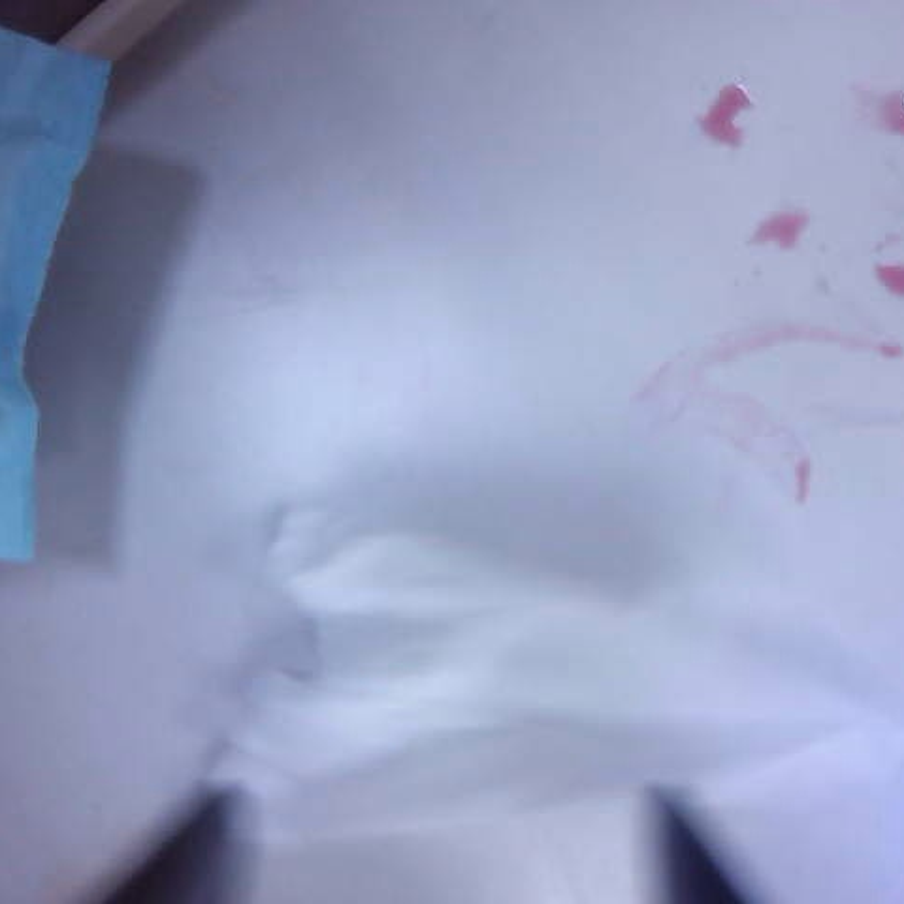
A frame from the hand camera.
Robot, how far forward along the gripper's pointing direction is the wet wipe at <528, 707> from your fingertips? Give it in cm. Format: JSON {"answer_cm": 11.6}
